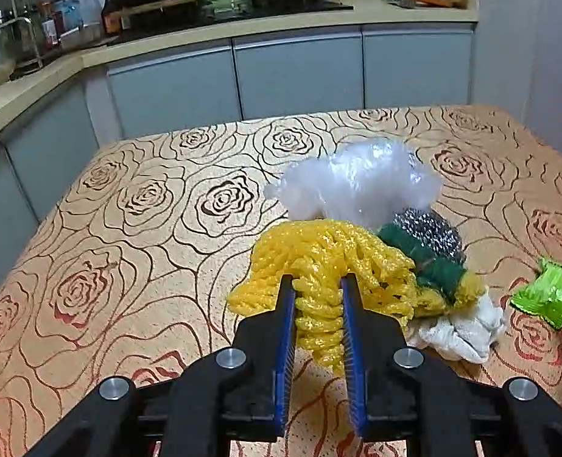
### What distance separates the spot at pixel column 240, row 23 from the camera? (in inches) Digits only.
34.5

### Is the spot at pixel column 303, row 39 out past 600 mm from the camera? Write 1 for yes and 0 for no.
1

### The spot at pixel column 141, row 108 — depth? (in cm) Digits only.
97.1

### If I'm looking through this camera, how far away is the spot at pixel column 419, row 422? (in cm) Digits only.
5.9

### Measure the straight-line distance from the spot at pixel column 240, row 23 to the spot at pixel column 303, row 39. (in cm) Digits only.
17.8

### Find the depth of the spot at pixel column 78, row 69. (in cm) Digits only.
82.9

